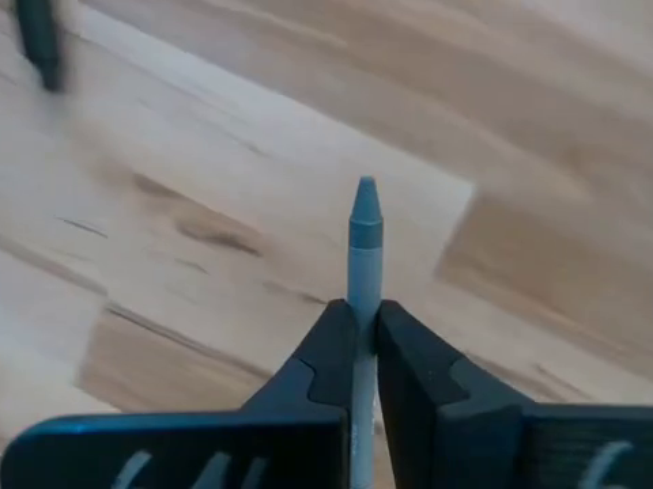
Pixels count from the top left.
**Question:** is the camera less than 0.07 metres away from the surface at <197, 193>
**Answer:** No

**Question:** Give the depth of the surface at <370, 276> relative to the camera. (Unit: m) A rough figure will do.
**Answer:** Around 0.10 metres

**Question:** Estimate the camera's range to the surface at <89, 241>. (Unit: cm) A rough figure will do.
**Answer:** Around 16 centimetres

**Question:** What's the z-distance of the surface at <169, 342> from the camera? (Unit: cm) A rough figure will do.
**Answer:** Around 16 centimetres

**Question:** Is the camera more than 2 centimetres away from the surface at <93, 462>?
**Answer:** Yes

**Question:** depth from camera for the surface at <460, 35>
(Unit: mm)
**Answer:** Around 133 millimetres

